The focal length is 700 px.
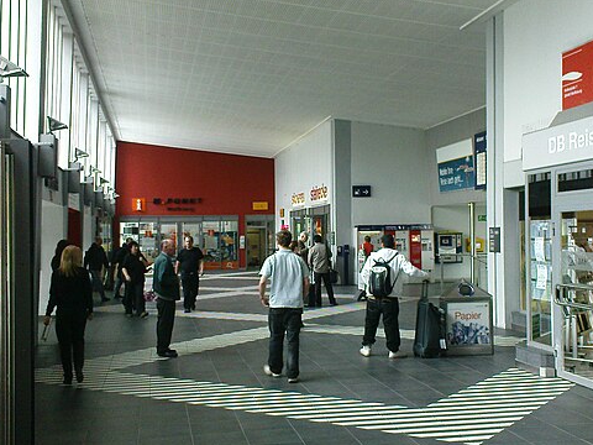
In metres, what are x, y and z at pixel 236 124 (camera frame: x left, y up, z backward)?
(1.97, 3.23, -23.16)

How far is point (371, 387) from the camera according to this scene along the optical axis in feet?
21.7

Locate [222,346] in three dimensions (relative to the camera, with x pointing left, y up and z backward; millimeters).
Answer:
(965, -1631, -9184)

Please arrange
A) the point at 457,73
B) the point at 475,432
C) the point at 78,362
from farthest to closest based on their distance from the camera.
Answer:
the point at 457,73, the point at 78,362, the point at 475,432

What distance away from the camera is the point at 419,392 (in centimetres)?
640

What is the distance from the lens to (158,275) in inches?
318

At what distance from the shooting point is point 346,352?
28.0ft

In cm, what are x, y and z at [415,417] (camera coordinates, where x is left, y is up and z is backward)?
(-94, -154, -553)

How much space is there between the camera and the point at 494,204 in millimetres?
10550

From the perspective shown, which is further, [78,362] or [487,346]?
[487,346]

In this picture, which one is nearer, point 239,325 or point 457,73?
point 239,325

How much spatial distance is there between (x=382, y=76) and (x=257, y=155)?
54.5ft

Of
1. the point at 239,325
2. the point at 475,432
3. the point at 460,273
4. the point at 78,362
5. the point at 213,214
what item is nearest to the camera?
the point at 475,432

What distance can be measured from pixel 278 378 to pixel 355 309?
659 centimetres

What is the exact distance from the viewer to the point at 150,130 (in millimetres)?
26768

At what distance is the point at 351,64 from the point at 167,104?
8.57 m

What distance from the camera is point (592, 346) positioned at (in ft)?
21.7

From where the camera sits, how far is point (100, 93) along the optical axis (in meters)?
21.4

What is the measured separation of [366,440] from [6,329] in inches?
98.5

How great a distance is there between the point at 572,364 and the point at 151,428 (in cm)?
419

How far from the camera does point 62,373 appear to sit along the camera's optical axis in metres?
7.42

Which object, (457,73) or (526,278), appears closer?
(526,278)

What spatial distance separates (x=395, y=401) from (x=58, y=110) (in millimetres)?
11034
